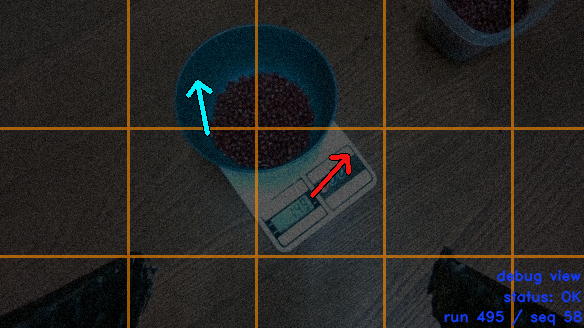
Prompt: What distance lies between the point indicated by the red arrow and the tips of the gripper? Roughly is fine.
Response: approx 289 mm

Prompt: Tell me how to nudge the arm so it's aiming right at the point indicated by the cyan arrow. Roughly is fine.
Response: The move is 107 mm left and 10 mm up.

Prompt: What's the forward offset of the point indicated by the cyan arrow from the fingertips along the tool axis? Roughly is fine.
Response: It's 268 mm.

